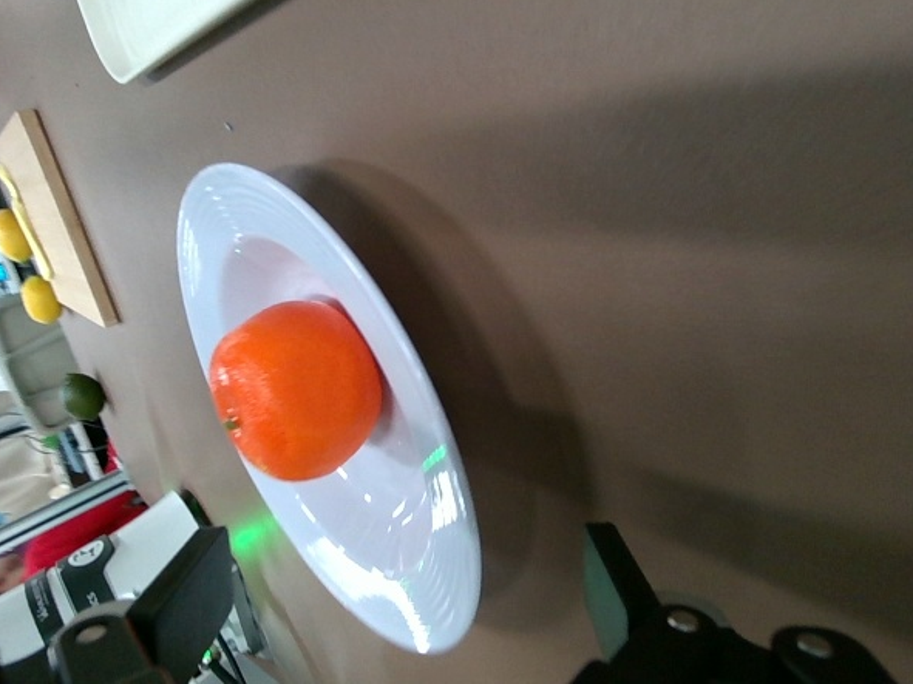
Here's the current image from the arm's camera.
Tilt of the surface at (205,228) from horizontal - 16 deg
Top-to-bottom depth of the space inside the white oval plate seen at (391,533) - 2.5 centimeters
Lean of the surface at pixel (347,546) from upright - 66 deg
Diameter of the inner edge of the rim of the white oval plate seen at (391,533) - 19.9 centimeters
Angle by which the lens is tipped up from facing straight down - 54 deg
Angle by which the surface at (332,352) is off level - 88 deg
